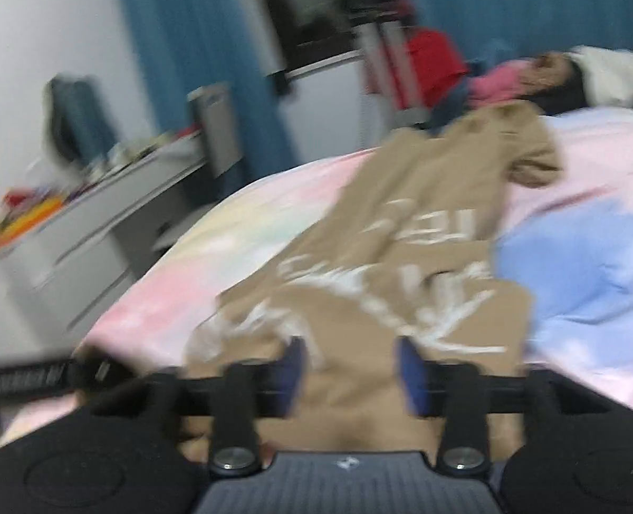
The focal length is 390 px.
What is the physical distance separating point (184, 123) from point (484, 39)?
1.51m

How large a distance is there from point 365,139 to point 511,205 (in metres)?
1.45

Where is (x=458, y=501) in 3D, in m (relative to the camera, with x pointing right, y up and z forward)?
(0.020, -0.036, 0.046)

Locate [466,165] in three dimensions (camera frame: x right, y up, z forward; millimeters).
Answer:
(164, 101, 403)

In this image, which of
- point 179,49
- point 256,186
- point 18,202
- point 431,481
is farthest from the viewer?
point 179,49

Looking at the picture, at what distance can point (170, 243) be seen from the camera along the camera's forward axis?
1.58 m

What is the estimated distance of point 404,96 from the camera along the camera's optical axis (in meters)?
1.28

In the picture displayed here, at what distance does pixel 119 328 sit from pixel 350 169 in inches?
16.89

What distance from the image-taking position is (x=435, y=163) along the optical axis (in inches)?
16.49

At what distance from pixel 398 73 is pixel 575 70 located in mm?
606

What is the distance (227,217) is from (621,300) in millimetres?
585

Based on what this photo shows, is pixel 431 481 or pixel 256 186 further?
pixel 256 186

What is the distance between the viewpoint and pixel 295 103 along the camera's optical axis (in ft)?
5.89

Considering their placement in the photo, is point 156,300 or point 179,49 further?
point 179,49

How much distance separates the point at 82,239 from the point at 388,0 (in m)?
1.33

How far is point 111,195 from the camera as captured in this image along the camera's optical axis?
50.73 inches

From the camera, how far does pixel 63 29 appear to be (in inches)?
53.26

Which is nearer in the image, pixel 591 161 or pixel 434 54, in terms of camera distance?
pixel 591 161

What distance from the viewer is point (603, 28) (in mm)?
1078

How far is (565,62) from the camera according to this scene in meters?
0.95

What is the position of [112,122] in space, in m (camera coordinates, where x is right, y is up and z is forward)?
(-1.026, 0.659, 1.679)

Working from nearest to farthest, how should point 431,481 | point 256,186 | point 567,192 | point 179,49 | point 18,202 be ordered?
point 431,481
point 567,192
point 256,186
point 18,202
point 179,49

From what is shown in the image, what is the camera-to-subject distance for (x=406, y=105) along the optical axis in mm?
1301
